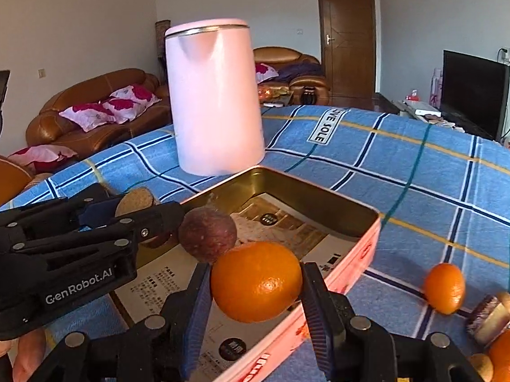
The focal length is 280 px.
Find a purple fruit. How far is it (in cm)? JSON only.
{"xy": [207, 233], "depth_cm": 21.7}
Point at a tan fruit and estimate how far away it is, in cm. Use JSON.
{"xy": [135, 199], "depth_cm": 17.6}
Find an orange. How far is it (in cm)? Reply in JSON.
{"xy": [256, 280], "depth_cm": 10.2}
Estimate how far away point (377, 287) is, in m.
0.200
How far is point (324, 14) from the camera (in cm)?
344.2
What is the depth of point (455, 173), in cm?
29.3
